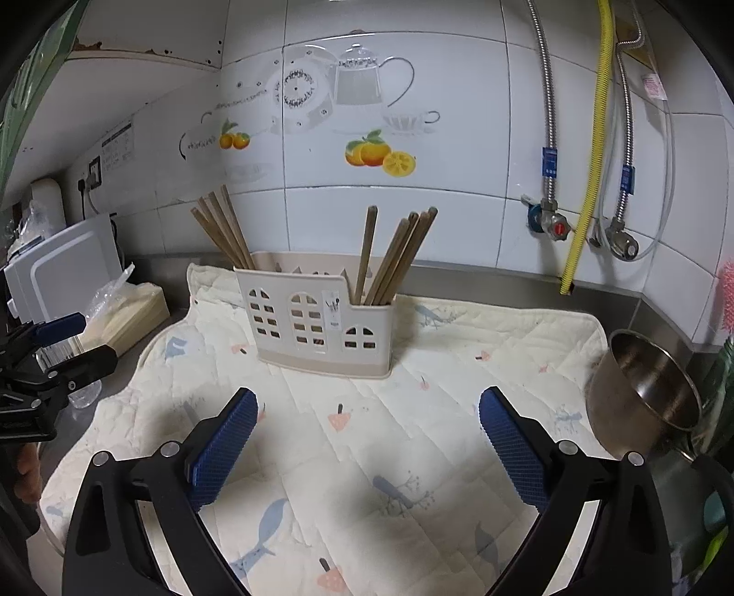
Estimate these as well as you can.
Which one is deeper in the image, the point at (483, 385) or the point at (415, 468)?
the point at (483, 385)
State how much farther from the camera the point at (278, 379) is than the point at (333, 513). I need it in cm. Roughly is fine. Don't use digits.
fifteen centimetres
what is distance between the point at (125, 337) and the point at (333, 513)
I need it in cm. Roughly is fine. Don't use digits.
forty-eight centimetres
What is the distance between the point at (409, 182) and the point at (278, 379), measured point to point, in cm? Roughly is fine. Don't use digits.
thirty-two centimetres
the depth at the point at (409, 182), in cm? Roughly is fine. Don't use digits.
thirty-six centimetres
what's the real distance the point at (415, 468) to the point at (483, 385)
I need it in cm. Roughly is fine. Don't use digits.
fifteen centimetres
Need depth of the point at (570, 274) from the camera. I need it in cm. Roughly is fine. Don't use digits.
thirty-five centimetres
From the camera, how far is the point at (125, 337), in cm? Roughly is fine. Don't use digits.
thirty-eight centimetres
